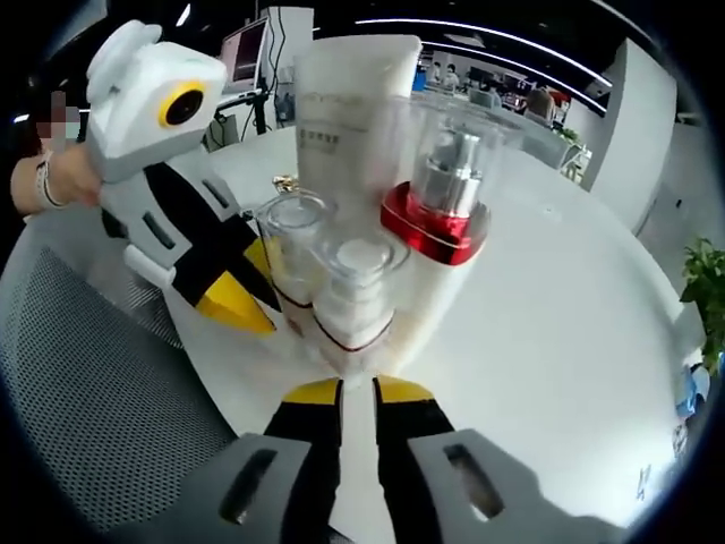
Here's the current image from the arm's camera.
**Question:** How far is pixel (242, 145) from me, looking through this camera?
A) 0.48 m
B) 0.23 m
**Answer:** A

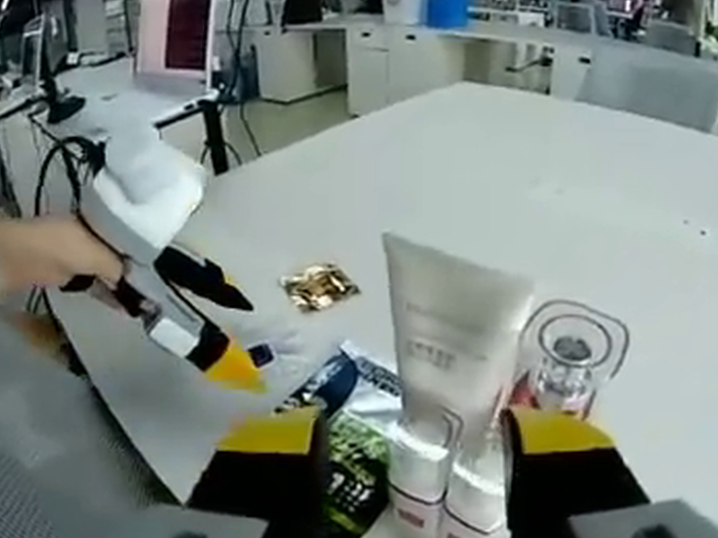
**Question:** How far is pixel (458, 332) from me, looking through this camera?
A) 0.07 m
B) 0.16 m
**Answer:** B

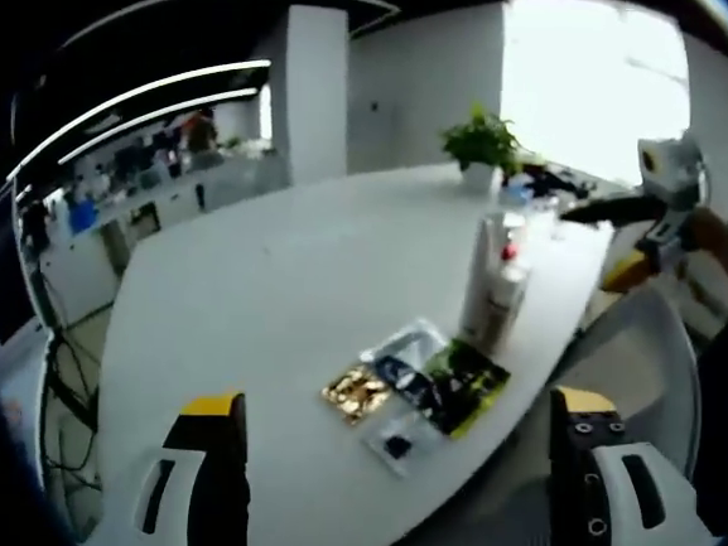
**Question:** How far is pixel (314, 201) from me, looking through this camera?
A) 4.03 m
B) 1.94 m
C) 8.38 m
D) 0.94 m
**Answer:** D

